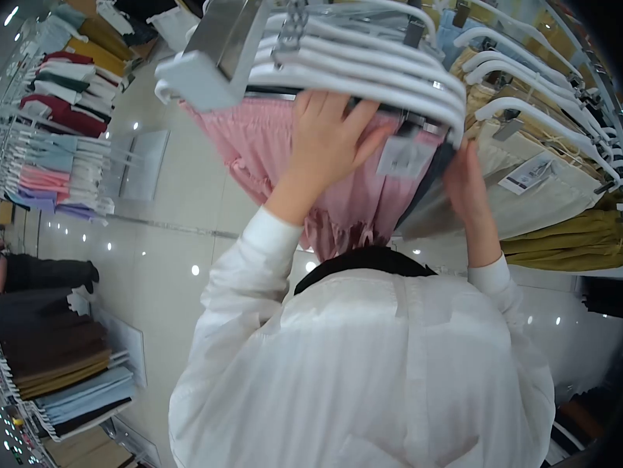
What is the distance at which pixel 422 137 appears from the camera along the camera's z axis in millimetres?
222

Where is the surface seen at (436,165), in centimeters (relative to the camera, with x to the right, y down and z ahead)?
(17.2, -9.4, 28.6)

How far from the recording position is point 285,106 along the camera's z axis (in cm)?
24.0

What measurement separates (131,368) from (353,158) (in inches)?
94.91

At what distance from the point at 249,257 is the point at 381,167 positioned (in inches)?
8.31

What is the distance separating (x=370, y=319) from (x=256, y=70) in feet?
0.779

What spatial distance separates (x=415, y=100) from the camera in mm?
172

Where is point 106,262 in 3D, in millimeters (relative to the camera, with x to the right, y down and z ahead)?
(-2217, 290, 1872)

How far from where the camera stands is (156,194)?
170.2 centimetres

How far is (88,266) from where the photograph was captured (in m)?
1.862

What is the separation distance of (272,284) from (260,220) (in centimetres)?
9.1

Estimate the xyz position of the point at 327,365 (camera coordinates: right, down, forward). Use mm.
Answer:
(15, 106, 172)

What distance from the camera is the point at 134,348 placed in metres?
1.508

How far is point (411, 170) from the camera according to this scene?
29.4 cm

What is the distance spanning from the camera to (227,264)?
0.311 metres

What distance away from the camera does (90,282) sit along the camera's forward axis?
183.7 cm

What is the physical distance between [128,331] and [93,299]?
83.2 centimetres
